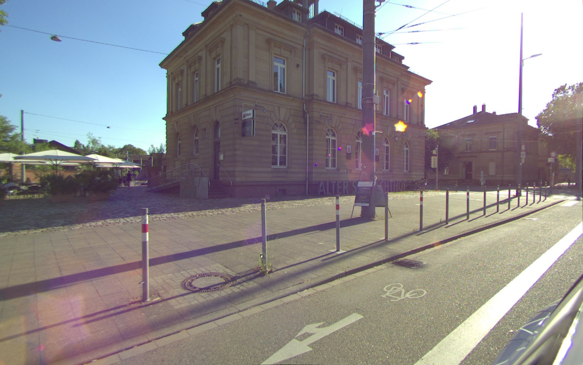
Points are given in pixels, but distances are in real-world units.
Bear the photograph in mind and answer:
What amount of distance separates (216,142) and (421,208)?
12.5m

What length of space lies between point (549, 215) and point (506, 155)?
42188 millimetres

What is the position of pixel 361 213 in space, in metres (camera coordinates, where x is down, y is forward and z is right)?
(1.22, 10.97, 2.68)

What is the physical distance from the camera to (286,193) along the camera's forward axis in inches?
721

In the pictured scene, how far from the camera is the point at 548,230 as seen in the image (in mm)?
8663

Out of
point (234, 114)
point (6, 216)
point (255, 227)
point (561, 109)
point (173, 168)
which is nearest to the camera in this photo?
point (255, 227)

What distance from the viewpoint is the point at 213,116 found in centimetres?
1838

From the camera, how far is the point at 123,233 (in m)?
7.36

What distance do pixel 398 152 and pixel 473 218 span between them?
15.4 metres

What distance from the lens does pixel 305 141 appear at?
19318 mm

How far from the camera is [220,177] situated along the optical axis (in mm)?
17662

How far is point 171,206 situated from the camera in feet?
41.2

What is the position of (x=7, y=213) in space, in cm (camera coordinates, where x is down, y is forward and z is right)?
(125, 1118, -1039)

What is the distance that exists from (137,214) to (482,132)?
54.8 m

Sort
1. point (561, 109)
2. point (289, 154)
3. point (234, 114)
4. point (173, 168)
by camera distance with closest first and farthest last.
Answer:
1. point (234, 114)
2. point (289, 154)
3. point (173, 168)
4. point (561, 109)

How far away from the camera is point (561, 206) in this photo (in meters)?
15.4

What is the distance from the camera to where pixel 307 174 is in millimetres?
19453

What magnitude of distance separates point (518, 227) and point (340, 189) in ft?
39.5

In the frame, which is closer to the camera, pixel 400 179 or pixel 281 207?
pixel 281 207

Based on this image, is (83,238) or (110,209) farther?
(110,209)

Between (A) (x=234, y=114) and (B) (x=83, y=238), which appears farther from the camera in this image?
(A) (x=234, y=114)

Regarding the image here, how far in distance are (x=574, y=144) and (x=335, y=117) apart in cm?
5212

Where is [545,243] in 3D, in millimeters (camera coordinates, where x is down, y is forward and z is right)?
(1435, 6993, 5981)
